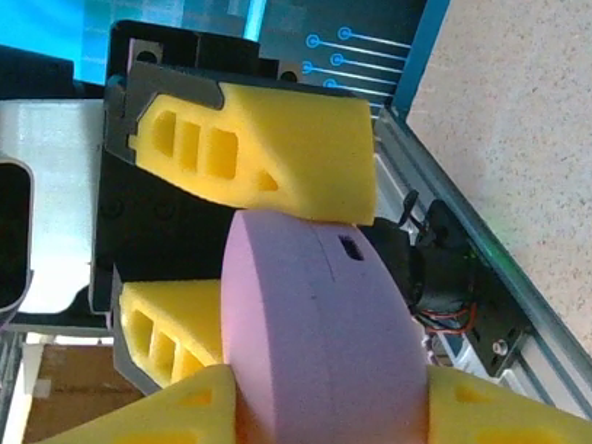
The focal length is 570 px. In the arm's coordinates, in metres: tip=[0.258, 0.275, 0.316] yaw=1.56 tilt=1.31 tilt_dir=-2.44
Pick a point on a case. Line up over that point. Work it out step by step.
Case: pixel (323, 341)
Where the gripper would land: right of the image
Error right in the image: about 0.016 m (as if seen from straight overhead; perspective puts the point's pixel left of the landing spot)
Error up in the image: about 0.008 m
Image right, in the arm's axes = (cos(yaw), sin(yaw)) = (cos(1.56), sin(1.56)) = (0.011, 1.000)
Image up, in the arm's axes = (-sin(yaw), cos(yaw)) = (-1.000, 0.011)
Move = error right * image right + error up * image up = 0.016 * (0.011, 1.000) + 0.008 * (-1.000, 0.011) = (-0.008, 0.016) m
New position = tip + move = (0.258, 0.275) + (-0.008, 0.016) = (0.250, 0.291) m
Length of the move = sqrt((-0.008)^2 + 0.016^2) = 0.018 m
Already lined up (within 0.02 m)? 0.018 < 0.02, so yes
